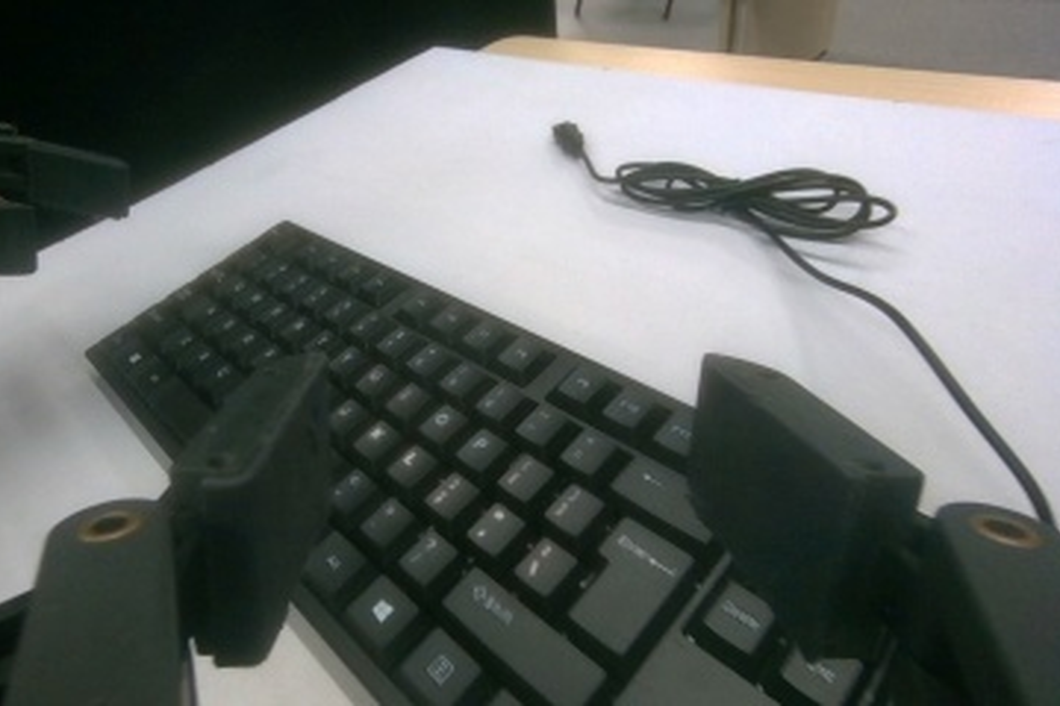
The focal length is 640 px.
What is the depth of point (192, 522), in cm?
7.1
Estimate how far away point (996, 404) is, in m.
0.20
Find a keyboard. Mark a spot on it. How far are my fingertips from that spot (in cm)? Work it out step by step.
Where the fingertips would meet: pixel (503, 390), depth ~ 11.2 cm
Keyboard: pixel (519, 580), depth ~ 17.5 cm
Forward = object depth - fingertip depth = 17.5 - 11.2 = 6.3 cm
Right of the fingertips ~ 1.0 cm
Down from the fingertips ~ 5.6 cm
Total distance = sqrt(forward**2 + right**2 + down**2) = sqrt(6.3**2 + 1.0**2 + 5.6**2) = 8.5 cm
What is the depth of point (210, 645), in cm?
7.3
